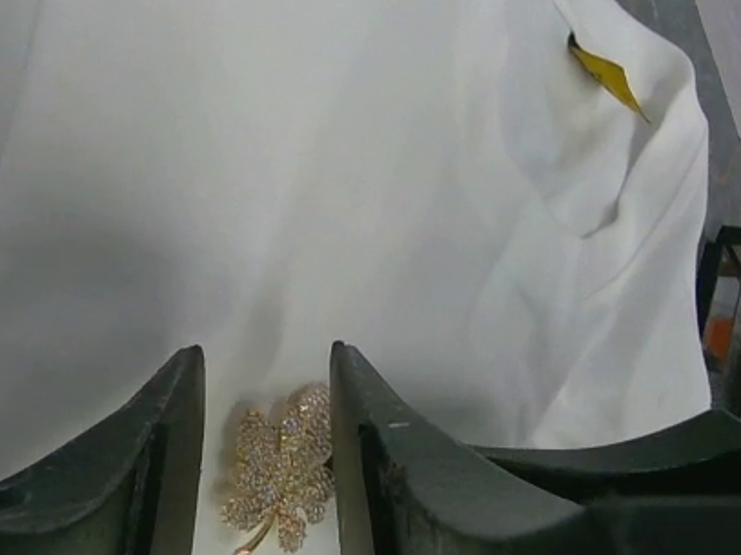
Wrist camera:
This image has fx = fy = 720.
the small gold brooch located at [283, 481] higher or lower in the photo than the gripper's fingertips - lower
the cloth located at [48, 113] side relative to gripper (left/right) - left
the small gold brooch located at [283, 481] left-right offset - right: 4 mm
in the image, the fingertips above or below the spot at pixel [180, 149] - below
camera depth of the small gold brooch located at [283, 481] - 183 mm
